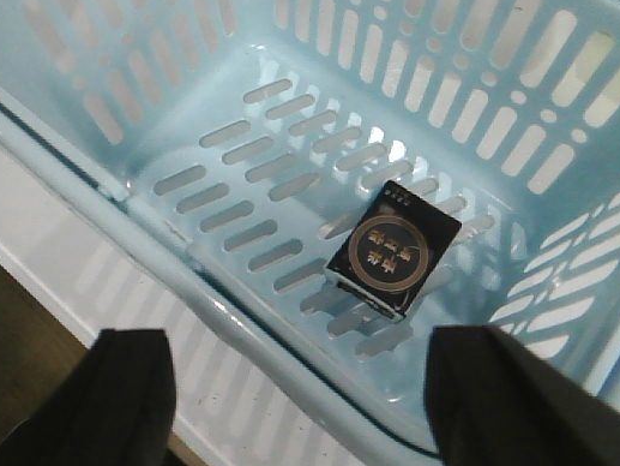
**If you stretched a string from the point at x=158, y=172 straight to the point at x=89, y=438, how long would it be?**
Around 345 mm

**I need the actual distance from the point at x=541, y=399 to the point at x=603, y=281, not the on-screen one.**
Around 171 mm

**Which is closer: the point at x=396, y=89, the point at x=511, y=23?**
The point at x=511, y=23

